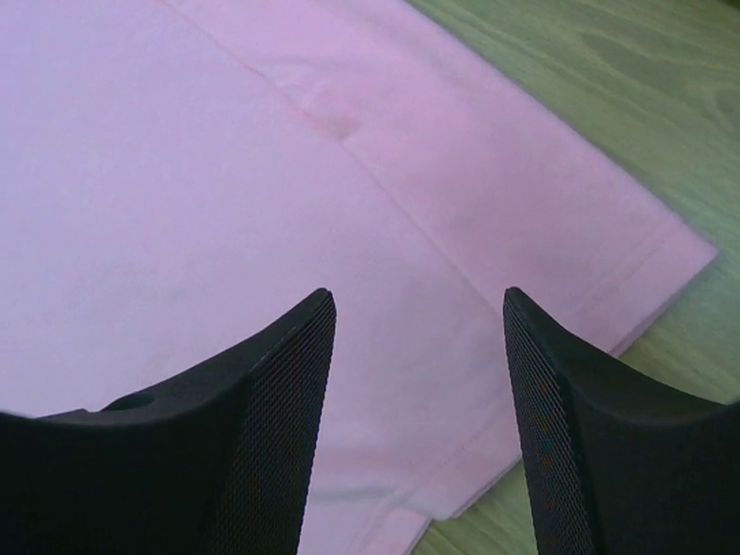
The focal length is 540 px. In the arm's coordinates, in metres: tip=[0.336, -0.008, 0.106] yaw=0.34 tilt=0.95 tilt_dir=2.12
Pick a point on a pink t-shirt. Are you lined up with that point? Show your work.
Pink t-shirt: pixel (237, 131)
Going straight down, the gripper lands at: (482, 285)
Offset right in the image ≈ -0.125 m
Offset up in the image ≈ 0.078 m
Image right, in the arm's axes = (cos(yaw), sin(yaw)) = (cos(0.34), sin(0.34)) = (0.943, 0.333)
Image up, in the arm's axes = (-sin(yaw), cos(yaw)) = (-0.333, 0.943)
Move = offset right * image right + offset up * image up = -0.125 * (0.943, 0.333) + 0.078 * (-0.333, 0.943) = (-0.144, 0.032) m
Goal = tip + move = (0.336, -0.008) + (-0.144, 0.032) = (0.192, 0.024) m
Length of the move = sqrt((-0.144)^2 + 0.032^2) = 0.148 m
Lined up (within 0.02 m)? 0.148 >= 0.02, so no
